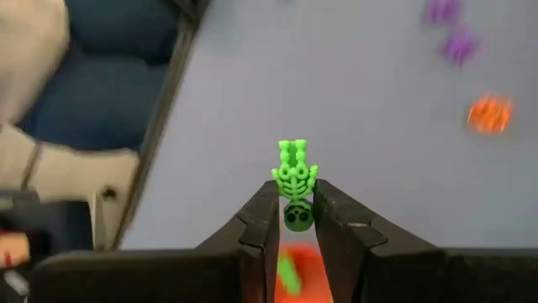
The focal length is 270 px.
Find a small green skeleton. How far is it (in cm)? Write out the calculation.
Pixel: (294, 176)
Edge pixels: (277, 185), (314, 185)
Size in pixels = 314 - 277 = 37 px
True size ~ 1.4 cm
Depth = focal length * true size / size in pixels = 270 * 1.4 / 37 = 10.2 cm
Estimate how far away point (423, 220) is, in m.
0.20
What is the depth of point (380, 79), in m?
0.23
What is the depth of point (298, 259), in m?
0.22
